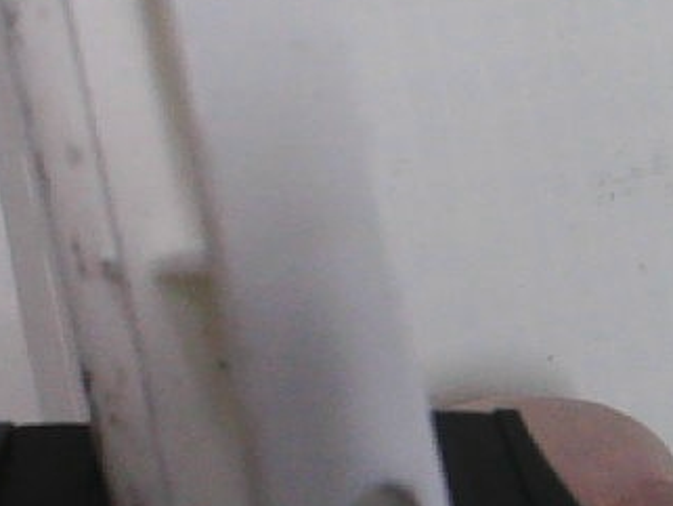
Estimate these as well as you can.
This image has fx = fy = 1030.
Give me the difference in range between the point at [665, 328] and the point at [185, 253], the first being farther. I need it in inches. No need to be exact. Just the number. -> 13
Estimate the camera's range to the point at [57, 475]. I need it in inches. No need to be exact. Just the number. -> 4
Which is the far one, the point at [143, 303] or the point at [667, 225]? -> point at [667, 225]
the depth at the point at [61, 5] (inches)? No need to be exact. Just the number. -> 3
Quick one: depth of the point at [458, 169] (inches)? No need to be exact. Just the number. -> 14
